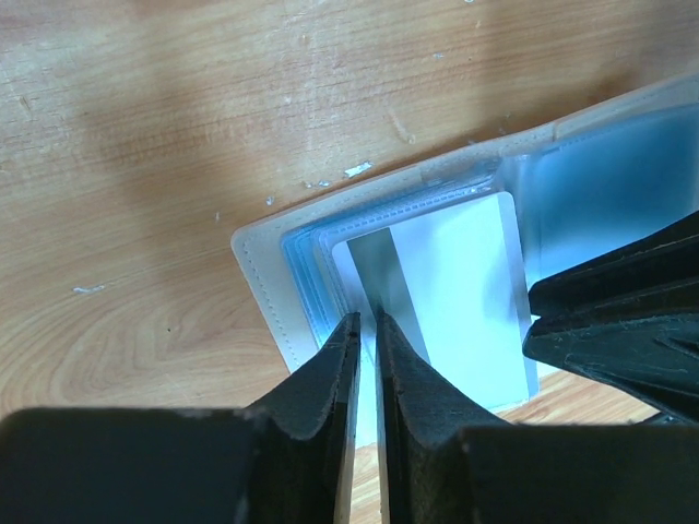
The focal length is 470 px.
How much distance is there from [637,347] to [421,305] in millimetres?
62

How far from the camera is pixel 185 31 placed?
0.347 feet

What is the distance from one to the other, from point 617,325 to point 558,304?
0.098ft

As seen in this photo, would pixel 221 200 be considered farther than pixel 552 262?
No

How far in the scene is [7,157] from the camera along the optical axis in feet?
0.347

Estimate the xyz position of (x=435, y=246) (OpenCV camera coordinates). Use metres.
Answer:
(0.026, -0.005, 0.143)

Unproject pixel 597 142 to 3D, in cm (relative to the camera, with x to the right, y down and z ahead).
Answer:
(8.0, -3.8, 14.7)

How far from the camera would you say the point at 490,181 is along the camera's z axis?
14.2cm

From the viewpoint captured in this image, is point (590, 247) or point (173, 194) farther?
point (590, 247)

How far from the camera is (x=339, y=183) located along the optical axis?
0.448ft

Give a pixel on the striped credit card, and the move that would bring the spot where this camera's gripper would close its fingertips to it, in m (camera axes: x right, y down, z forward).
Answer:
[451,284], offset (0.027, -0.012, 0.001)

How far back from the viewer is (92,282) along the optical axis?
0.125 m

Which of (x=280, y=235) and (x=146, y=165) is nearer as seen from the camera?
(x=146, y=165)

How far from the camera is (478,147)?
14.5 cm

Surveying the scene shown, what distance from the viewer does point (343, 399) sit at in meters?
0.084

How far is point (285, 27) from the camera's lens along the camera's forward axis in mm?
112

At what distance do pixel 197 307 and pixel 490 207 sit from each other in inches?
3.62

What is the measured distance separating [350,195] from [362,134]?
0.058ft
